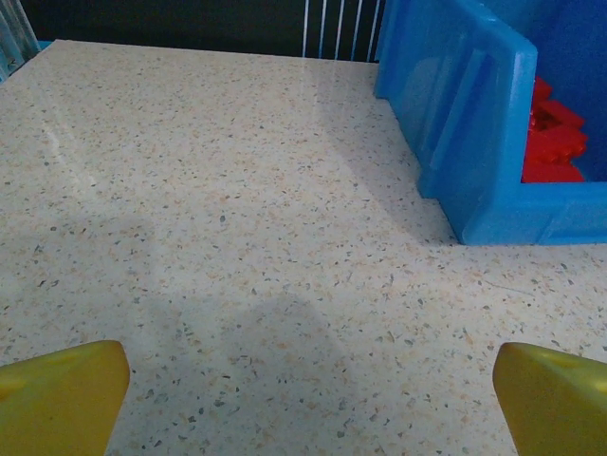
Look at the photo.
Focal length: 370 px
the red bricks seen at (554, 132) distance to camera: 0.26 metres.
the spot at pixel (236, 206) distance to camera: 0.24 metres.
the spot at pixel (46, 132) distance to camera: 0.28 metres.
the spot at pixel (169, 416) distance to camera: 0.15 metres.
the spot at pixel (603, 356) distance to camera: 0.18 metres.
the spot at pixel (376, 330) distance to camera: 0.19 metres.
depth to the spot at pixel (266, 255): 0.21 metres.
